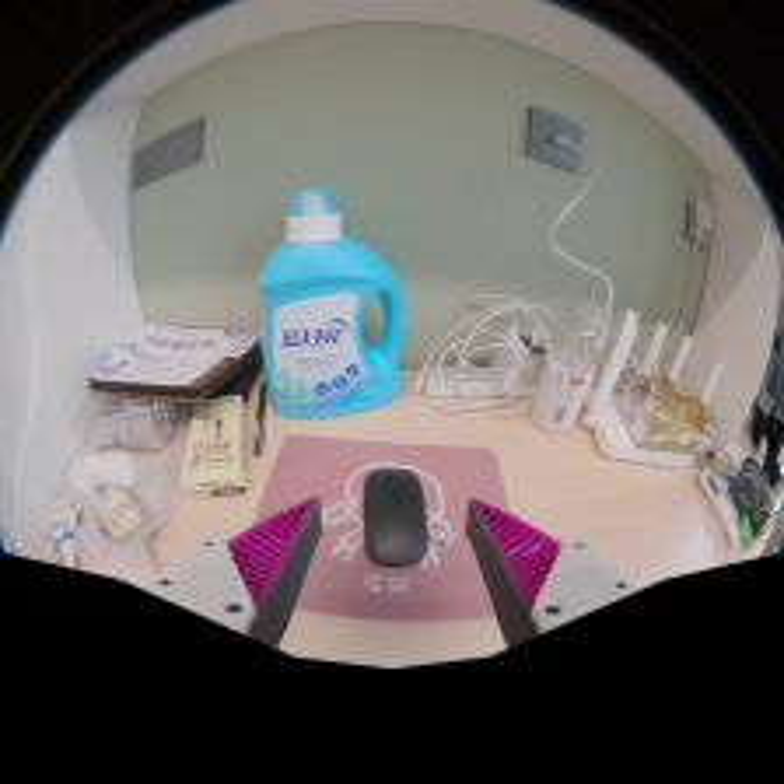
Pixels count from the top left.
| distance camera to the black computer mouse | 26.9cm |
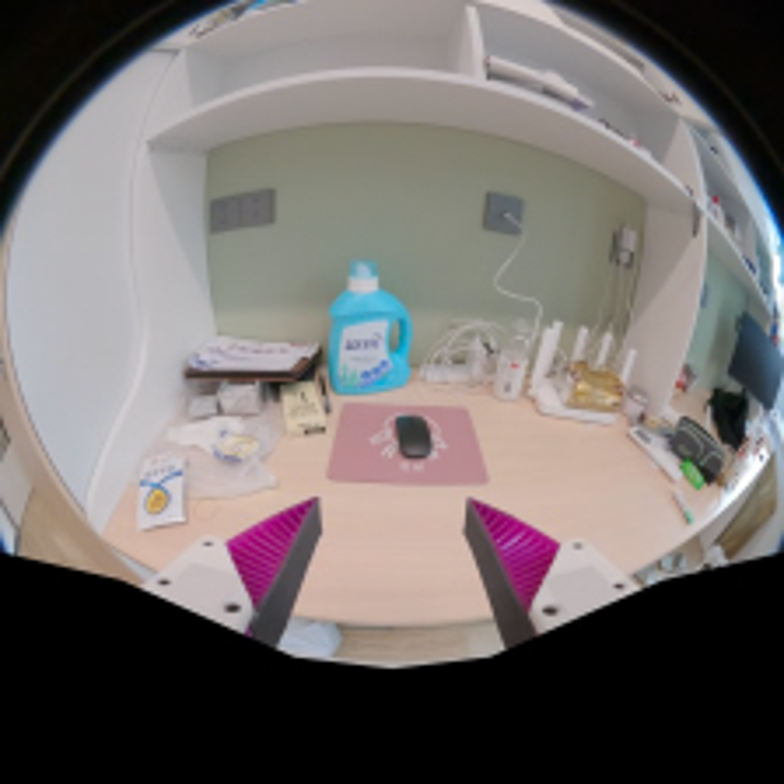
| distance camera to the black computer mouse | 52.0cm |
